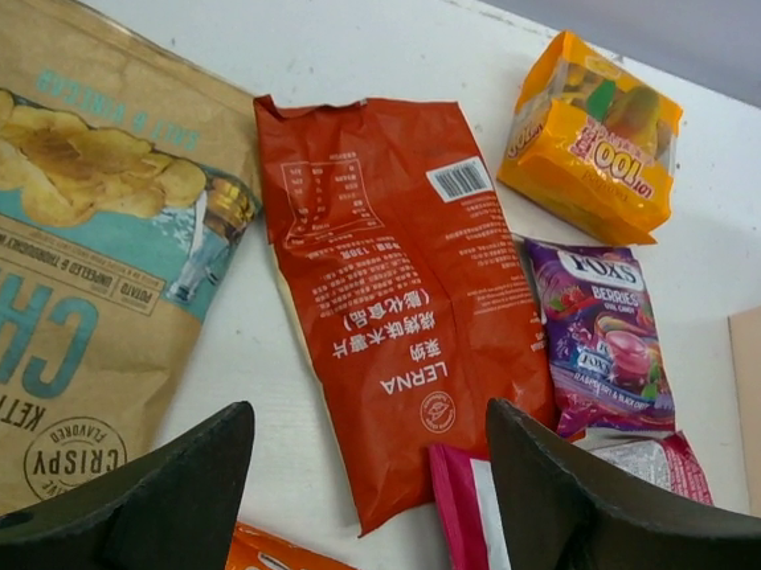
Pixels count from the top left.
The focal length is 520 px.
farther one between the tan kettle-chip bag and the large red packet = large red packet
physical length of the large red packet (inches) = 10
